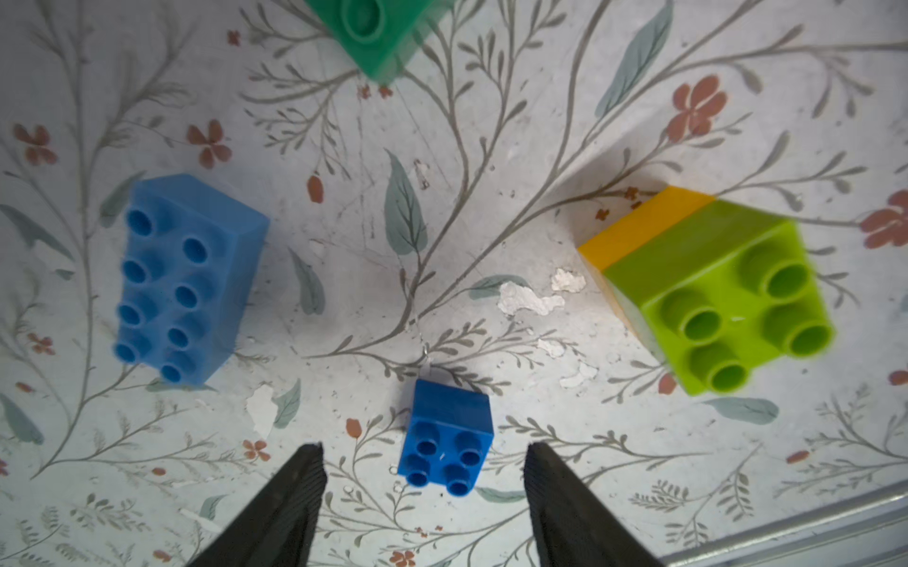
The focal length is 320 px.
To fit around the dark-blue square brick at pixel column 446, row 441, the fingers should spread 3 centimetres.
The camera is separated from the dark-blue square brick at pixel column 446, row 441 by 12 centimetres.
